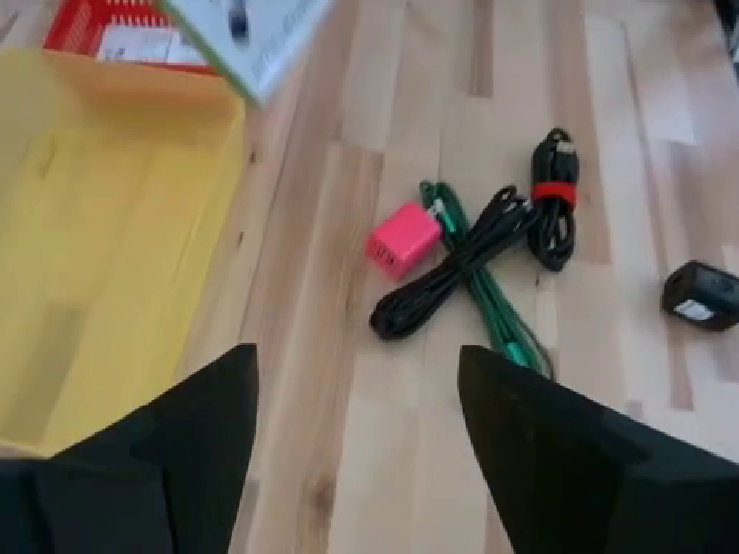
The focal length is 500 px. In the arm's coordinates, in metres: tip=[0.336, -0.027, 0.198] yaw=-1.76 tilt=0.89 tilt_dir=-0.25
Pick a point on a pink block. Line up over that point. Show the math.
Pink block: pixel (402, 239)
Spot straight below the gripper: (309, 498)
Offset right in the image ~ 0.059 m
Offset up in the image ~ 0.155 m
Image right, in the arm's axes = (cos(yaw), sin(yaw)) = (cos(-1.76), sin(-1.76)) = (-0.188, -0.982)
Image up, in the arm's axes = (-sin(yaw), cos(yaw)) = (0.982, -0.188)
Move = offset right * image right + offset up * image up = 0.059 * (-0.188, -0.982) + 0.155 * (0.982, -0.188) = (0.141, -0.087) m
Goal = tip + move = (0.336, -0.027) + (0.141, -0.087) = (0.477, -0.114) m
Length of the move = sqrt(0.141**2 + (-0.087)**2) = 0.166 m
Lined up before moving (within 0.02 m)? 0.166 >= 0.02, so no
